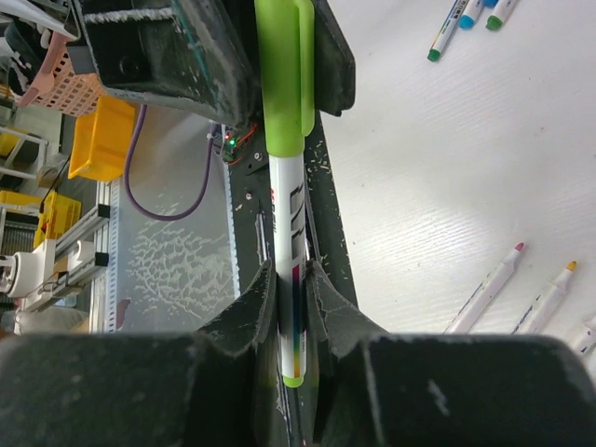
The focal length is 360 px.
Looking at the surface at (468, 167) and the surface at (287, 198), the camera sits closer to the surface at (287, 198).
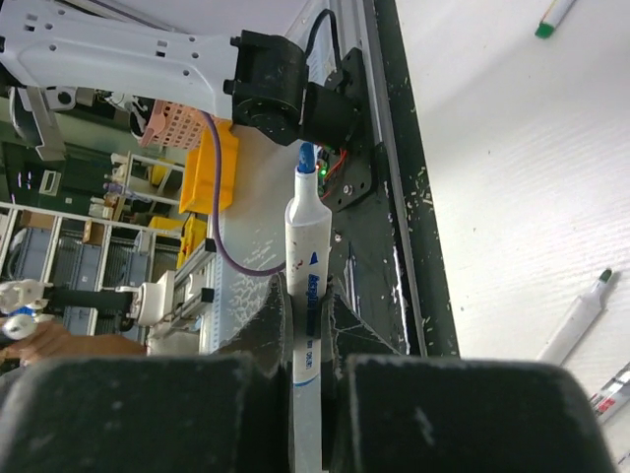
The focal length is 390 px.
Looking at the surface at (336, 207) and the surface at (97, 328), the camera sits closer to the surface at (336, 207).
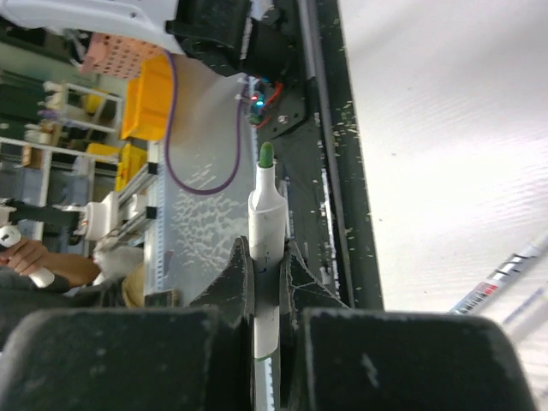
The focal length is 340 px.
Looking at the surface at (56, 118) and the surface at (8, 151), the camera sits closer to the surface at (8, 151).
